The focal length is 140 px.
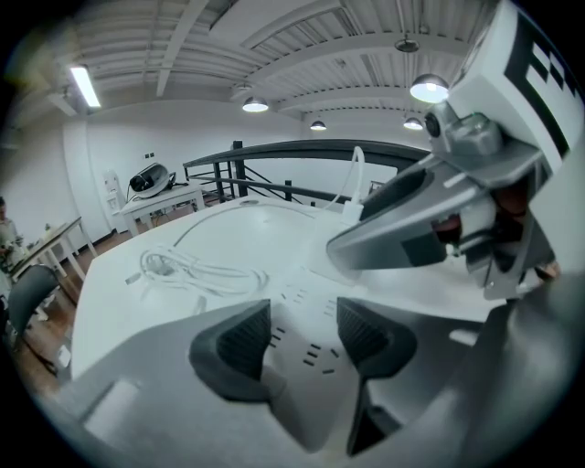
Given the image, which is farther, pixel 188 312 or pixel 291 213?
pixel 291 213

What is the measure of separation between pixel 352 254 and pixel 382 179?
525.5 centimetres

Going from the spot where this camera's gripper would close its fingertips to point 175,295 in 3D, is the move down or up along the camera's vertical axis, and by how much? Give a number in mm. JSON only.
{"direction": "down", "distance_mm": 25}

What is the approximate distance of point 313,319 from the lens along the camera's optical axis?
0.10m

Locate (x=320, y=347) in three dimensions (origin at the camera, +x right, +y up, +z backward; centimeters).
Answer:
(1.7, -8.3, -8.2)

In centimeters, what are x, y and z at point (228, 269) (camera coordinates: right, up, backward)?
(-9.0, -4.8, -16.8)

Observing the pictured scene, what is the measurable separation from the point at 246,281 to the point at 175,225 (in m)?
0.32

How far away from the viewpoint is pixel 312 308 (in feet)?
0.37

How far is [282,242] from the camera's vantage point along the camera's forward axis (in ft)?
0.81

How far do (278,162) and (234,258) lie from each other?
4725mm

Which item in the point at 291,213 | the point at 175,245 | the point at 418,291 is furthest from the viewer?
the point at 291,213

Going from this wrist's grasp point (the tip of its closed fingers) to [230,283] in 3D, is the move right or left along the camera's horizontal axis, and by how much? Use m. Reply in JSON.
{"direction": "left", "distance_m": 0.088}

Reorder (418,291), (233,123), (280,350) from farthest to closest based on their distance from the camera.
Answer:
1. (233,123)
2. (418,291)
3. (280,350)

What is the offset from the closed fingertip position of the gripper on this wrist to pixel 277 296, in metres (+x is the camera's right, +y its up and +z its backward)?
(-0.027, -0.008, -0.015)

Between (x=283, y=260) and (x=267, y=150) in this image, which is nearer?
(x=283, y=260)

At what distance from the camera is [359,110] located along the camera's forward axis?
3.45m

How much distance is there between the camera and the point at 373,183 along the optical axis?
442.0 centimetres

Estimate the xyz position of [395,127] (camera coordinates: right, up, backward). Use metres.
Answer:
(3.113, 3.355, -3.171)

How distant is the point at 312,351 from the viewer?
0.262 feet

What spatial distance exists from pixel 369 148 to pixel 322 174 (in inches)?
202.02

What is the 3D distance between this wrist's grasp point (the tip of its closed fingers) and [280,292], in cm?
3.2

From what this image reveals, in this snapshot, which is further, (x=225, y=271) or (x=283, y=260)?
(x=283, y=260)

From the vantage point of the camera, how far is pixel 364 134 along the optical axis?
12.329 ft

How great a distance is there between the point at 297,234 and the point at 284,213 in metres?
0.12

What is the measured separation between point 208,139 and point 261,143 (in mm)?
1578

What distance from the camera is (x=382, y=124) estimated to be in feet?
10.93

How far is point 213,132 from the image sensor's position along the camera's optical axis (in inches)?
103.68
